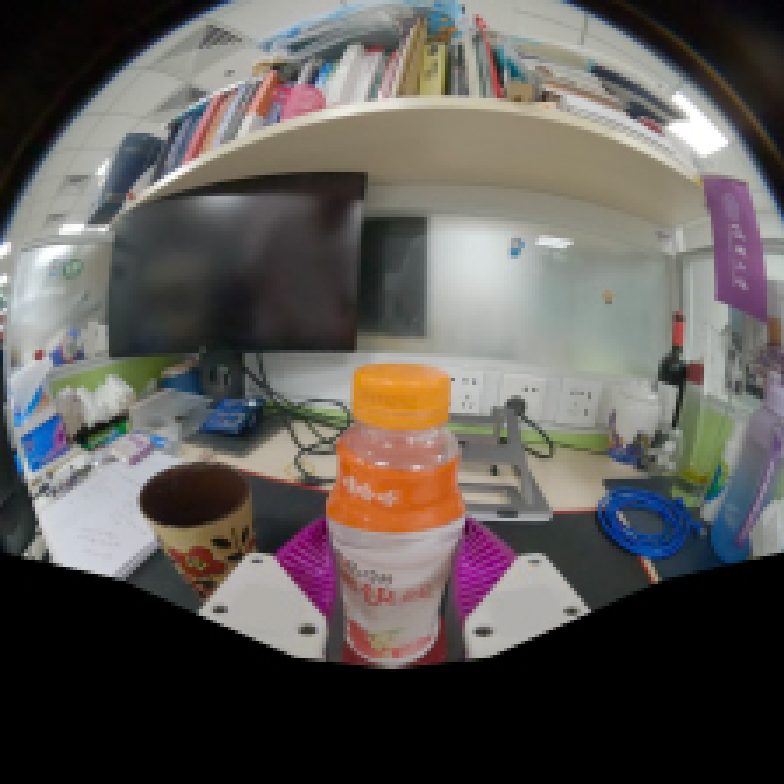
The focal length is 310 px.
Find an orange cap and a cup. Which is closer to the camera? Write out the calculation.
Orange cap: pixel (386, 397), depth ~ 9.3 cm
Cup: pixel (201, 516), depth ~ 20.5 cm
Comparison: 9.3 < 20.5
Closer: orange cap
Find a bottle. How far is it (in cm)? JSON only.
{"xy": [397, 509], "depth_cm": 9.6}
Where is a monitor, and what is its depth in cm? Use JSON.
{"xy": [260, 264], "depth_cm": 45.0}
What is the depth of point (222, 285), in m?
0.45
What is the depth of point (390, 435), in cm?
9.9
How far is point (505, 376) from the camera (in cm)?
50.3
